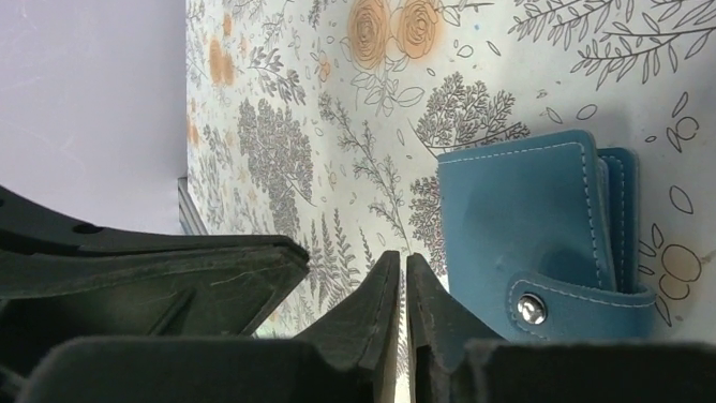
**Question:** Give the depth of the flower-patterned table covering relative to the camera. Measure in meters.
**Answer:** 0.228 meters

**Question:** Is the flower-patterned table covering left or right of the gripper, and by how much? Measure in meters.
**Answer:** left 0.010 meters

